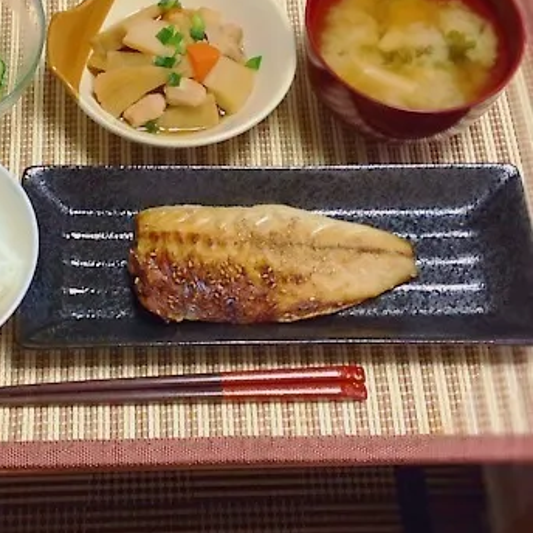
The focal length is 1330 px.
- What's the camera's distance to the grilled fish fillet?
- 26.9 in or so.
- distance camera the wooden chopsticks
- Looks like 26.3 in.
- I'm wondering how far the grilled fish fillet near (259,264) is from the wooden chopsticks near (175,389).
- Best guess: 3.0 in.
- the camera and pixel (371,411) more than 10 in apart? Yes or no?
- Yes.
- What is the depth value of pixel (457,79)?
- About 28.6 in.
